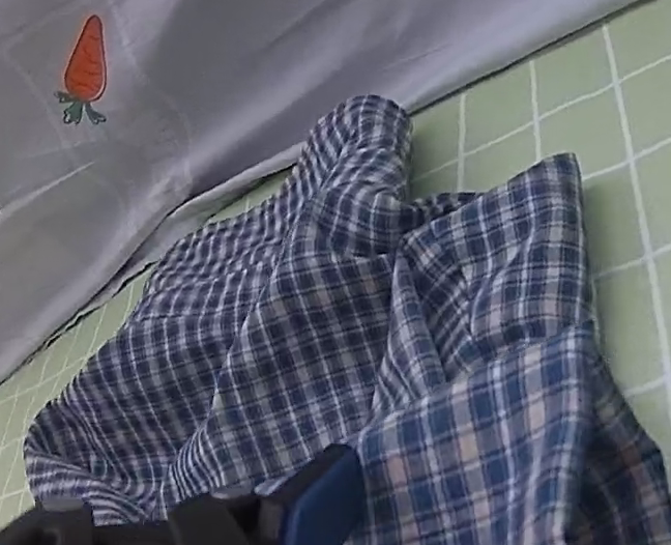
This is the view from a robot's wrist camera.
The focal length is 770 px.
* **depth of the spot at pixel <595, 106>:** 28.7 cm
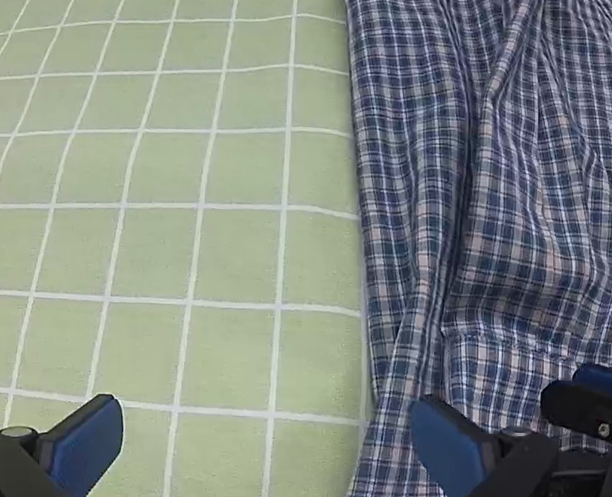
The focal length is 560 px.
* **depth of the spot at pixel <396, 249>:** 24.3 cm
